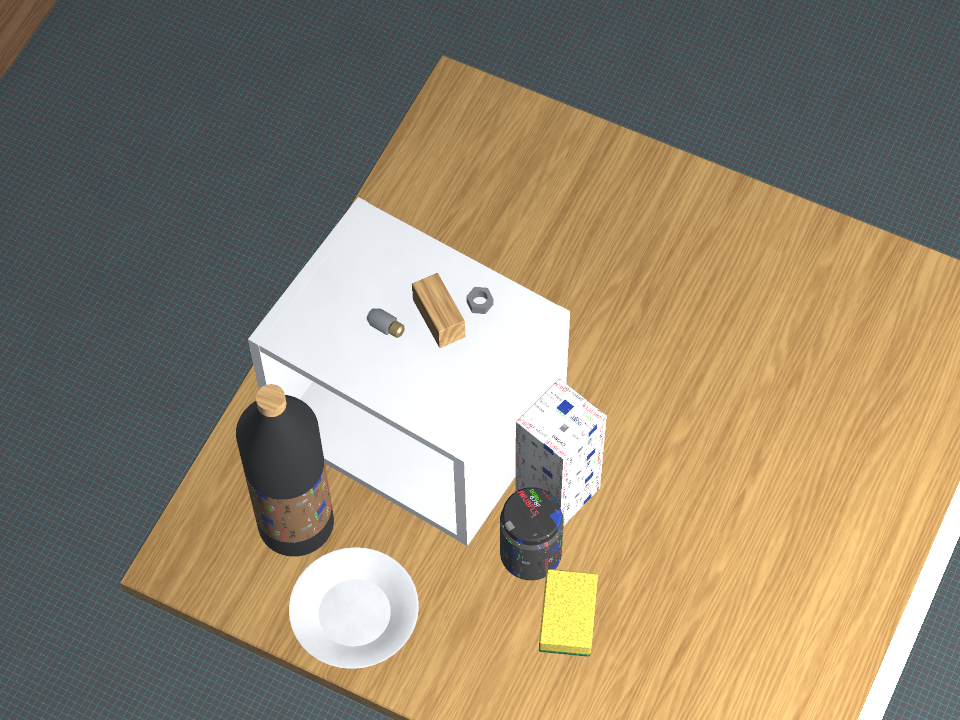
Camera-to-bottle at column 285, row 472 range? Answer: 7.6 feet
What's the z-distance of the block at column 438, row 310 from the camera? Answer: 7.8 feet
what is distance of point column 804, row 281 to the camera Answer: 8.8 feet
